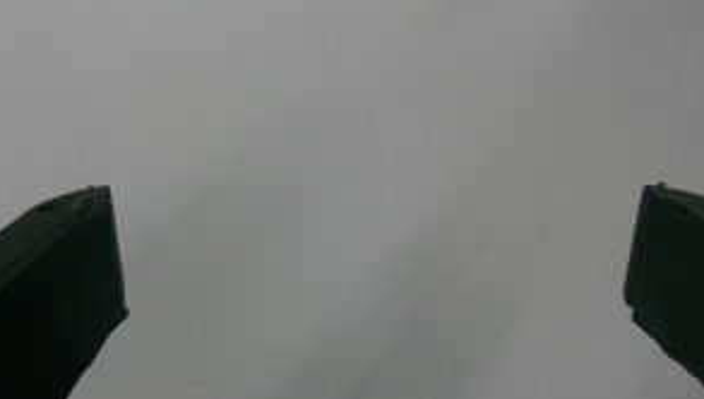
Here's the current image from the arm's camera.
How far from the camera would you say the surface at x=657, y=385 is?
17.1 centimetres

How far is the surface at x=1, y=140 from where the picture was taken?
23.6 centimetres

Could you estimate how far the surface at x=308, y=268 is from the camera?
19.7 centimetres

